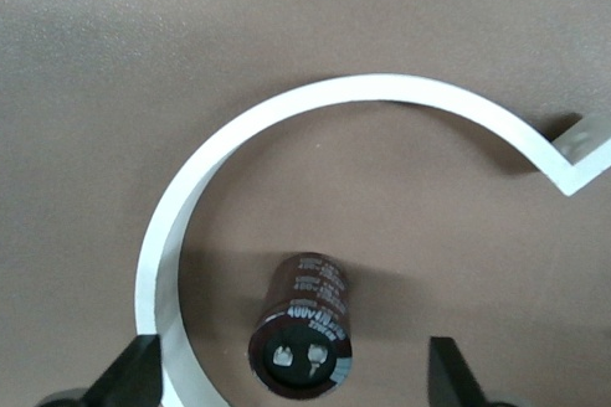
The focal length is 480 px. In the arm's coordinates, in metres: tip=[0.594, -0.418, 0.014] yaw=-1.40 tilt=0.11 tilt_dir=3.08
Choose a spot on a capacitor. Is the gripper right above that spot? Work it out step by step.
Capacitor: at (299, 326)
Spot straight below the gripper: (295, 367)
Offset right in the image ≈ 0.005 m
Offset up in the image ≈ 0.027 m
Image right, in the arm's axes = (cos(yaw), sin(yaw)) = (cos(-1.40), sin(-1.40)) = (0.170, -0.985)
Image up, in the arm's axes = (-sin(yaw), cos(yaw)) = (0.985, 0.170)
Move = offset right * image right + offset up * image up = 0.005 * (0.170, -0.985) + 0.027 * (0.985, 0.170) = (0.027, 0.000) m
Goal = tip + move = (0.594, -0.418) + (0.027, 0.000) = (0.621, -0.418) m
Length of the move = sqrt(0.027^2 + 0.000^2) = 0.027 m
Lined up (within 0.02 m)? 0.027 >= 0.02, so no
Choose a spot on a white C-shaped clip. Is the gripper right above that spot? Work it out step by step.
White C-shaped clip: at (334, 97)
Spot straight below the gripper: (295, 367)
Offset right in the image ≈ 0.015 m
Offset up in the image ≈ 0.090 m
Image right, in the arm's axes = (cos(yaw), sin(yaw)) = (cos(-1.40), sin(-1.40)) = (0.170, -0.985)
Image up, in the arm's axes = (-sin(yaw), cos(yaw)) = (0.985, 0.170)
Move = offset right * image right + offset up * image up = 0.015 * (0.170, -0.985) + 0.090 * (0.985, 0.170) = (0.091, 0.001) m
Goal = tip + move = (0.594, -0.418) + (0.091, 0.001) = (0.685, -0.417) m
Length of the move = sqrt(0.091^2 + 0.001^2) = 0.091 m
Lined up (within 0.02 m)? 0.091 >= 0.02, so no
